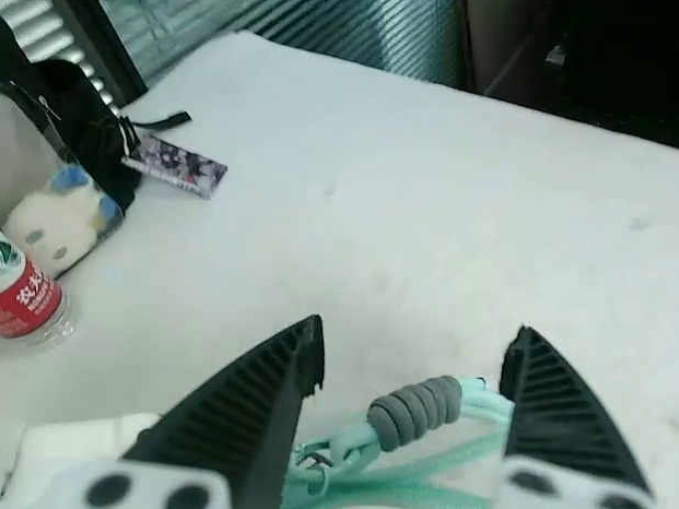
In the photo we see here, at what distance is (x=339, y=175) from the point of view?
499 millimetres

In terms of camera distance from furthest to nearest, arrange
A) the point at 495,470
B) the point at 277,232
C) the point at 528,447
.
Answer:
the point at 277,232, the point at 495,470, the point at 528,447

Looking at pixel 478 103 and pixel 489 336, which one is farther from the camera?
pixel 478 103

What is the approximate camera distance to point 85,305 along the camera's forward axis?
0.46m

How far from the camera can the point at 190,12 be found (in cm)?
73.0

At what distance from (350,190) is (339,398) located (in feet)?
0.68

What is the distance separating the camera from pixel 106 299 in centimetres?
45.7

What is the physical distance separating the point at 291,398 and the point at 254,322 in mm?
312

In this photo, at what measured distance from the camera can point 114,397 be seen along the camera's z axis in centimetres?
39.7

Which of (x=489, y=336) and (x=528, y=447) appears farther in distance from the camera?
(x=489, y=336)

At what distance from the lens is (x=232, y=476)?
83 mm

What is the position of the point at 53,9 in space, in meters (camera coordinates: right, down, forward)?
(-0.347, -0.298, 0.603)

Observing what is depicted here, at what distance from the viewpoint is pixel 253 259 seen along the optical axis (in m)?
0.46

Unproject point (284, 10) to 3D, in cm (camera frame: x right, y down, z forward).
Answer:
(-9.4, -42.2, 85.3)

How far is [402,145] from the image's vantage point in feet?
1.66

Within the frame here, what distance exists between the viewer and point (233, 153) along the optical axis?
55.0 cm

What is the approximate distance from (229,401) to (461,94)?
1.650ft

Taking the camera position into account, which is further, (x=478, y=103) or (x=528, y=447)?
(x=478, y=103)

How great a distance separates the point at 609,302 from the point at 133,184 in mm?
458

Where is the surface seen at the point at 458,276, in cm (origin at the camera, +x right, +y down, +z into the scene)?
(9.9, 1.9, 40.5)

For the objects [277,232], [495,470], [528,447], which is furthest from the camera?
[277,232]

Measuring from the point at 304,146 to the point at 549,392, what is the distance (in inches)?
18.42

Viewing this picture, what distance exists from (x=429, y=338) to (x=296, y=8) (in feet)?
2.34
